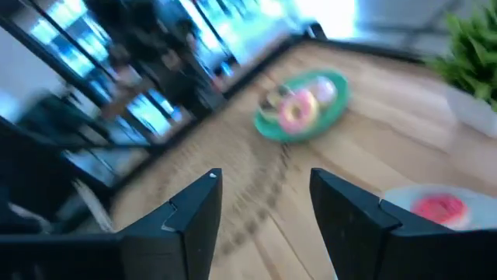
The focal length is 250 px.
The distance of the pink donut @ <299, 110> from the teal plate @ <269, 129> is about 3.0 inches.
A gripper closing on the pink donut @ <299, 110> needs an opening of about 3.2 inches.
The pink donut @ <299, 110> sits 18.7 inches from the camera.
